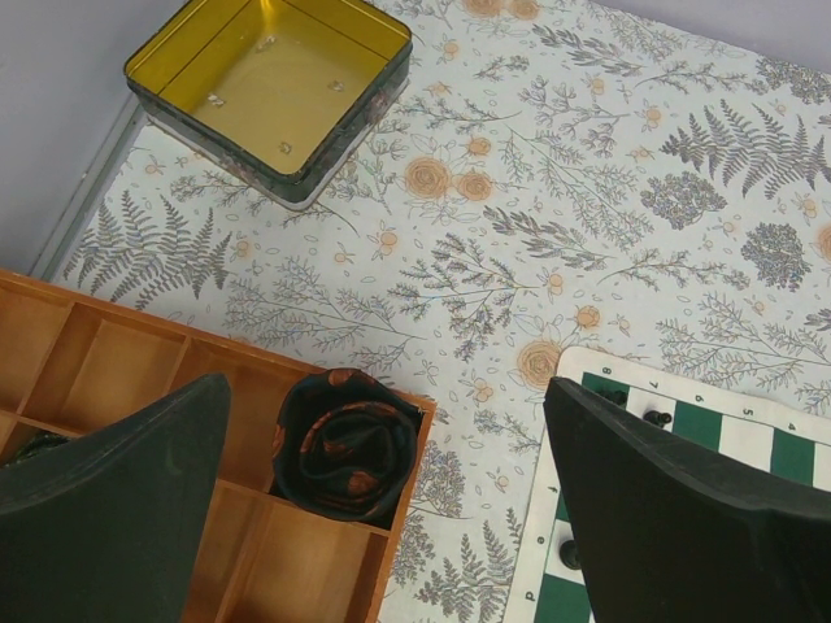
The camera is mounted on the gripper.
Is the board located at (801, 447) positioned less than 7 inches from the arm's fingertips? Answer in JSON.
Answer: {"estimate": false}
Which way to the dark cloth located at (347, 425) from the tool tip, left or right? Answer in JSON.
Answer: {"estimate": "left"}
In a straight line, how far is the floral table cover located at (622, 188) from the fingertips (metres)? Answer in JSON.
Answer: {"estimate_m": 0.404}
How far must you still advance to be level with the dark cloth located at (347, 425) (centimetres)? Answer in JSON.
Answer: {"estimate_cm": 9.4}
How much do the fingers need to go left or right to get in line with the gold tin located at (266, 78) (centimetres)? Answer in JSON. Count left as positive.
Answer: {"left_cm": 11.4}
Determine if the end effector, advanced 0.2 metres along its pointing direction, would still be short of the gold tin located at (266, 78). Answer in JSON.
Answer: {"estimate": true}
